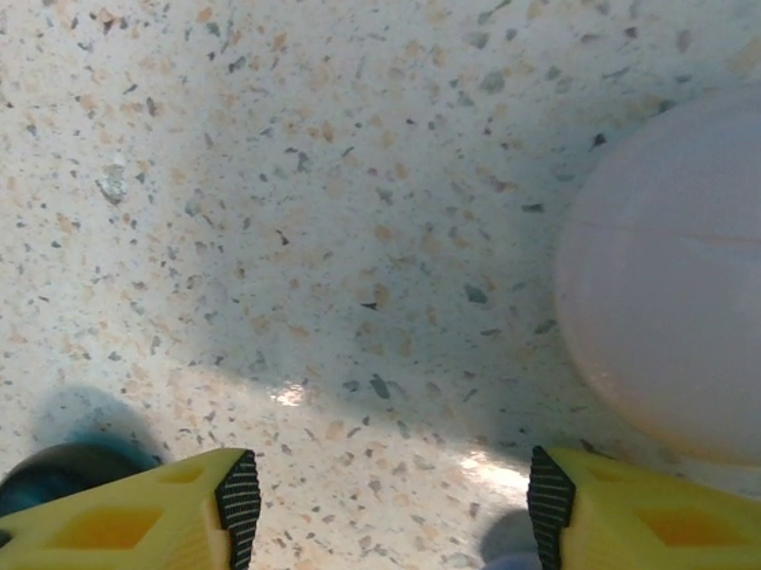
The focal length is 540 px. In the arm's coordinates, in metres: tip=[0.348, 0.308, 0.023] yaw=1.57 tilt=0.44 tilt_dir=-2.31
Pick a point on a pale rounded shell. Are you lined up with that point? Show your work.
Pale rounded shell: at (698, 284)
Spot straight below the gripper: (412, 444)
Error right in the image ≈ 0.042 m
Error up in the image ≈ 0.038 m
Image right, in the arm's axes = (cos(yaw), sin(yaw)) = (cos(1.57), sin(1.57)) = (0.001, 1.000)
Image up, in the arm's axes = (-sin(yaw), cos(yaw)) = (-1.000, 0.001)
Move = error right × image right + error up × image up = 0.042 × (0.001, 1.000) + 0.038 × (-1.000, 0.001) = (-0.038, 0.042) m
Target = tip + move = (0.348, 0.308) + (-0.038, 0.042) = (0.310, 0.350) m
Distance to move = √((-0.038)² + 0.042²) = 0.057 m
Lined up (within 0.02 m)? 0.057 ≥ 0.02, so no
